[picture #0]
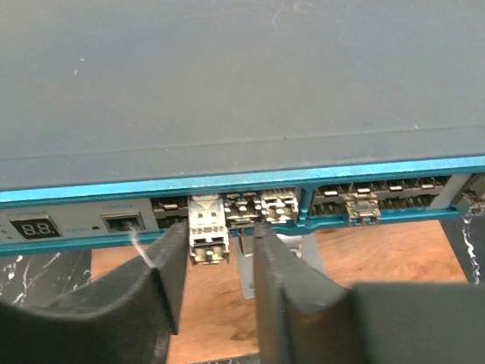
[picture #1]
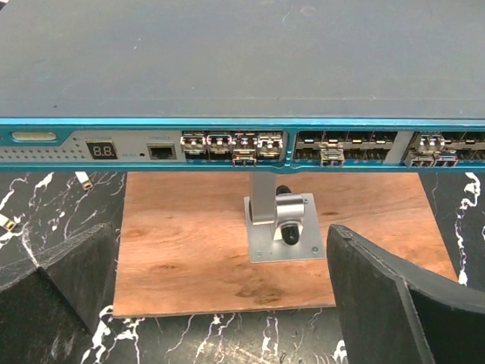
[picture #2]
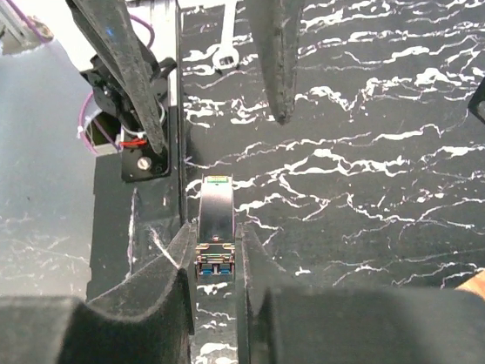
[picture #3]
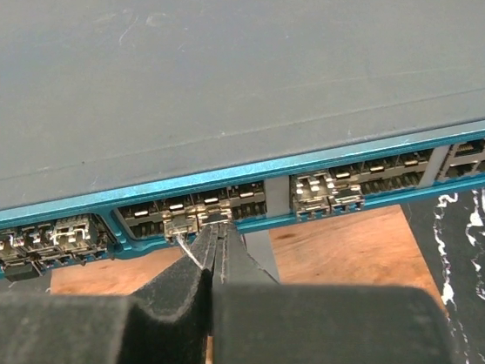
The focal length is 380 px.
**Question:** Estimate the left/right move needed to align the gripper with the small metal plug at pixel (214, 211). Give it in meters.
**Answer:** Left 0.002 m.

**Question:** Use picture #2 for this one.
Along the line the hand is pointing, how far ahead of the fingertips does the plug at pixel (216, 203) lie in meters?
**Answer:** 0.008 m.

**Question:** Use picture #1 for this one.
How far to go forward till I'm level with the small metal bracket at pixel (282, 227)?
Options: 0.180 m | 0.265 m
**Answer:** 0.180 m

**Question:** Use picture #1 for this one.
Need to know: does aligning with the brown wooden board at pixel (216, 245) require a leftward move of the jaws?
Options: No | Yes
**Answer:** Yes

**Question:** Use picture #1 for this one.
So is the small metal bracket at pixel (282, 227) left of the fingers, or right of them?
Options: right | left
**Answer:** right

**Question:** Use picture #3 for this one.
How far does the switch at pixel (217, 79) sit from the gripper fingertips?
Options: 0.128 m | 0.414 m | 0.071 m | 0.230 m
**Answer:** 0.071 m

